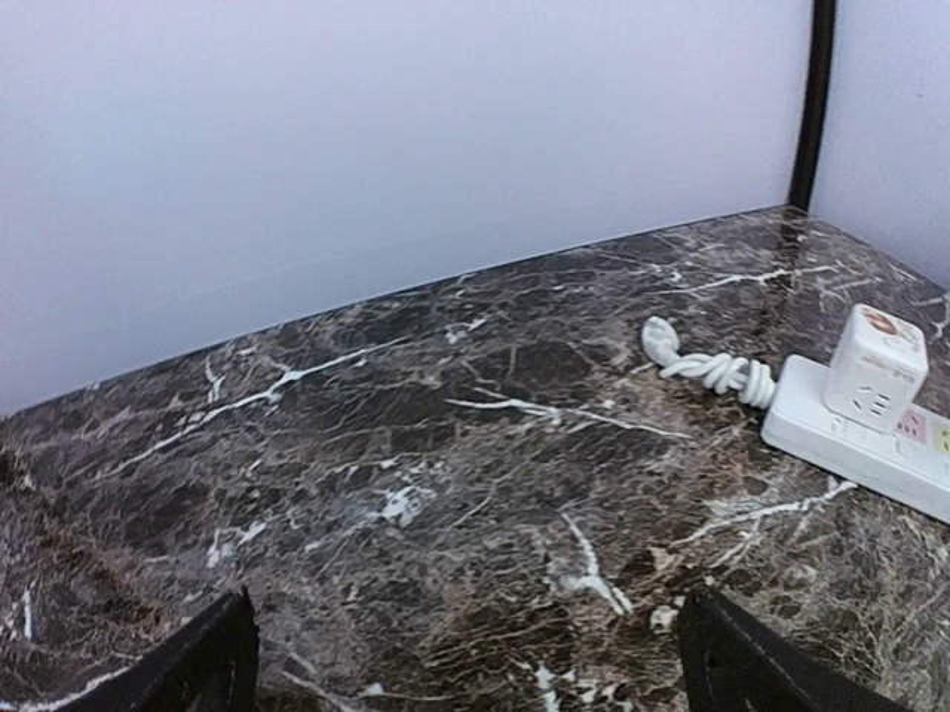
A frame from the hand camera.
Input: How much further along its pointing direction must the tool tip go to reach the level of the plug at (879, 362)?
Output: 15.2 cm
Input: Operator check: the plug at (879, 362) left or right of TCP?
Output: right
